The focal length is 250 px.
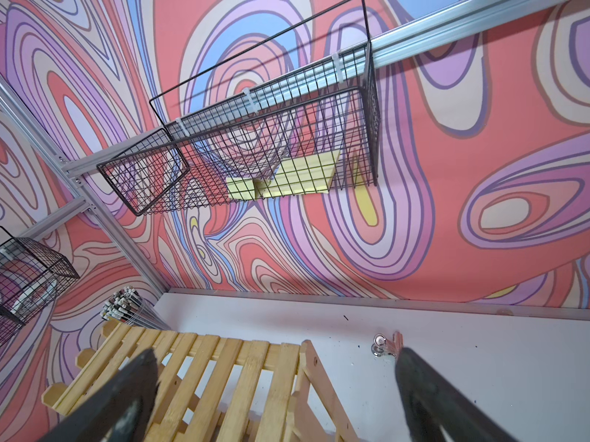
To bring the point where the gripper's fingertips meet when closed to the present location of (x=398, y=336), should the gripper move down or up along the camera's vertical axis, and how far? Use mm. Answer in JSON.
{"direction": "down", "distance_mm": 156}

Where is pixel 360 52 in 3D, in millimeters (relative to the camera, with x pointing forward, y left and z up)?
(306, -78, 191)

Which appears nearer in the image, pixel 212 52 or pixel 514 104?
pixel 514 104

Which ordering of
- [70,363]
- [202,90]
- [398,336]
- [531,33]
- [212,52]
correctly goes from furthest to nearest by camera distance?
[70,363], [398,336], [202,90], [212,52], [531,33]

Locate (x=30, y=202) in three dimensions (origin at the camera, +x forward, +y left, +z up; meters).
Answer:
(0.578, 0.670, 0.043)

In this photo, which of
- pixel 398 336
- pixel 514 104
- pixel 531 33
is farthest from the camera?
pixel 398 336

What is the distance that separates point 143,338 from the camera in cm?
29.7

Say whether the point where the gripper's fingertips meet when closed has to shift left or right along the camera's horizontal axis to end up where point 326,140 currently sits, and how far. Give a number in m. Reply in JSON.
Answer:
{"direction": "right", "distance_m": 0.059}

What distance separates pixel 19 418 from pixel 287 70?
92.3 centimetres

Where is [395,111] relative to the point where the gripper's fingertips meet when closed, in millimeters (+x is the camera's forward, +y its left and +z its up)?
(278, -151, 201)

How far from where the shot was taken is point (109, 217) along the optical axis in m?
0.725

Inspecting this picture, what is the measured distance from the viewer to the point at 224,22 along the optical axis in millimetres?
372

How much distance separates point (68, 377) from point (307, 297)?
673 mm

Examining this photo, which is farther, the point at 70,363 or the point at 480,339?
the point at 70,363

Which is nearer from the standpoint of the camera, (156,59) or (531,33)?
(531,33)

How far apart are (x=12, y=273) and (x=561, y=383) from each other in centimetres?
105.5

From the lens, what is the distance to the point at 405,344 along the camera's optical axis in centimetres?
48.1

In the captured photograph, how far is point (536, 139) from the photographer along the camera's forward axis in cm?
34.7

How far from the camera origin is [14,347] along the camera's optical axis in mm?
537

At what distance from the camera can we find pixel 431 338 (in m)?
0.476

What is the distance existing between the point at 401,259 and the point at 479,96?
294mm

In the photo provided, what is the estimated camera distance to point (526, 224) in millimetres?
415

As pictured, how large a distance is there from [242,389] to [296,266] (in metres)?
0.423

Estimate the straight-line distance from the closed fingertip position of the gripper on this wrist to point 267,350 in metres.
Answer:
0.155

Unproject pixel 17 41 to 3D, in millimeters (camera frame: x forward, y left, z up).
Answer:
(478, 582, 352)

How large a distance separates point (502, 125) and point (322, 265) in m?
0.396

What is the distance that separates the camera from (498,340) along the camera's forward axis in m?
0.442
